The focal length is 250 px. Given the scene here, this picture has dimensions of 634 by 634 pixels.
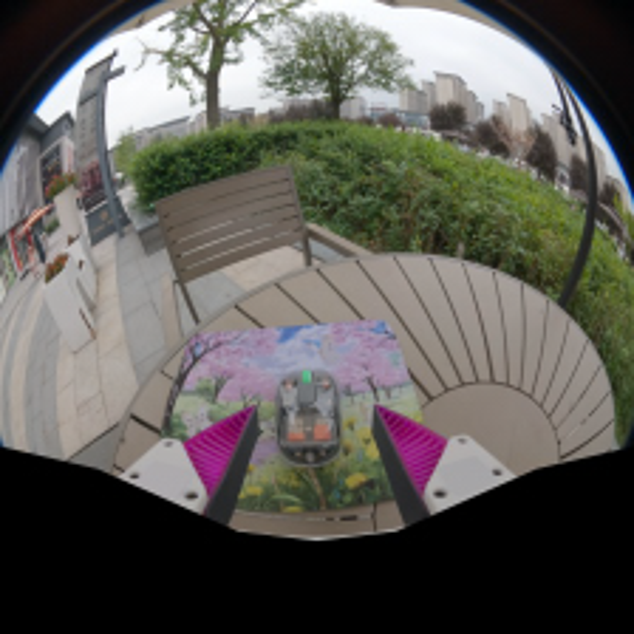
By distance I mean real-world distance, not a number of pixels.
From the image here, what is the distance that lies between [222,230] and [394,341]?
683mm

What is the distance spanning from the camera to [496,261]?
4.043ft

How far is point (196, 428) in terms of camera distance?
21.5cm

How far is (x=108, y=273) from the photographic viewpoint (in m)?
2.146

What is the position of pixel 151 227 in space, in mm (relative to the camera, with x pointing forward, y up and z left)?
(2138, 970, 1823)

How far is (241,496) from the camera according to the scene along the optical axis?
0.168m

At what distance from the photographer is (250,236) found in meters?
0.796

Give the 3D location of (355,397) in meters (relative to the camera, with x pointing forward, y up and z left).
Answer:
(0.246, -0.084, -0.039)

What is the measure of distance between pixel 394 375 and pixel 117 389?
154.0 centimetres

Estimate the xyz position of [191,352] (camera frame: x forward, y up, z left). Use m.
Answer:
(0.294, -0.048, 0.166)

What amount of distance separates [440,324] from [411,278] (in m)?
0.110

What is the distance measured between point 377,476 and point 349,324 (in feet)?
0.639

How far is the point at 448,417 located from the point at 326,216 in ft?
7.275

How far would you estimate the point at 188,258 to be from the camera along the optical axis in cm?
71.1

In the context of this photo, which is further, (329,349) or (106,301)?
(106,301)

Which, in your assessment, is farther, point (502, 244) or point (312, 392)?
point (502, 244)

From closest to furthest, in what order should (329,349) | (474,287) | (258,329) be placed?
(329,349), (258,329), (474,287)

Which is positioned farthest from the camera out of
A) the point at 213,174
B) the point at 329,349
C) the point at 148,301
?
the point at 213,174

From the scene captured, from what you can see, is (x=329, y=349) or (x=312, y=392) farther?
(x=329, y=349)

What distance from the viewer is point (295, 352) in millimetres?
294

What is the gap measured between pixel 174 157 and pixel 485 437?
3.378m

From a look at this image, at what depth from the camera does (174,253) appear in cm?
68.1

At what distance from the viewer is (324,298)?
0.369 meters
